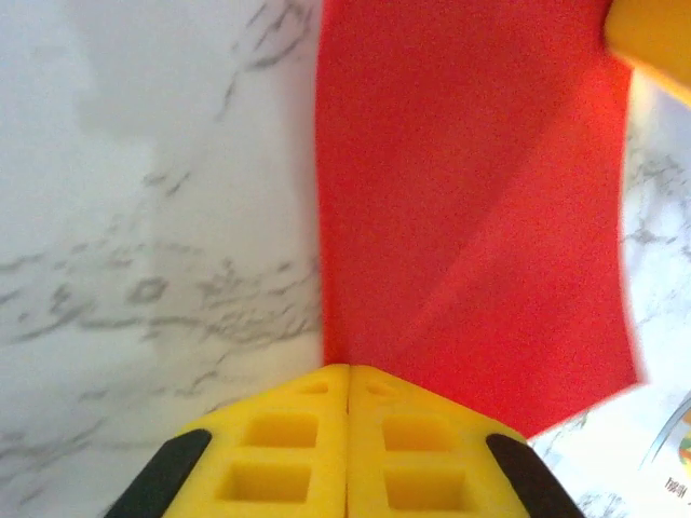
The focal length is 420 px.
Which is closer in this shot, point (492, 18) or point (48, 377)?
point (48, 377)

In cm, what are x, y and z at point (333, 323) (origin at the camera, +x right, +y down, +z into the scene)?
(-0.2, 1.3, 8.6)

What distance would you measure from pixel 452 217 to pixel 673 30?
0.06m

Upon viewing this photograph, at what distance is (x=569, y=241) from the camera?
12.1cm

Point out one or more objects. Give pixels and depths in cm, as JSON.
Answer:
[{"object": "paper", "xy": [464, 205], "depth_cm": 9.5}]

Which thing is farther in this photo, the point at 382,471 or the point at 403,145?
the point at 403,145

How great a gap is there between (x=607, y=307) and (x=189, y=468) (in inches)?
5.63

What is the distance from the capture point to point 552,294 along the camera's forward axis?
0.12 metres

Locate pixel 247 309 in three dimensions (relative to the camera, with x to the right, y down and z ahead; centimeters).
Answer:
(-1.7, 0.9, 7.5)

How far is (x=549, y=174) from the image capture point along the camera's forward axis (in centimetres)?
10.7

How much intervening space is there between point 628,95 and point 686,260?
0.303ft

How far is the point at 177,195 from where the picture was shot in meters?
0.06

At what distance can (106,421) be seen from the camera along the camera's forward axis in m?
0.07

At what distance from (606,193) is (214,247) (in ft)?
0.37

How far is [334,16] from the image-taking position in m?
0.07

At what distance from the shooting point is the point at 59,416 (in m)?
0.07

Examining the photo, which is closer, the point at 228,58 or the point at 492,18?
the point at 228,58

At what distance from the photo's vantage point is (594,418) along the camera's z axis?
0.550 feet
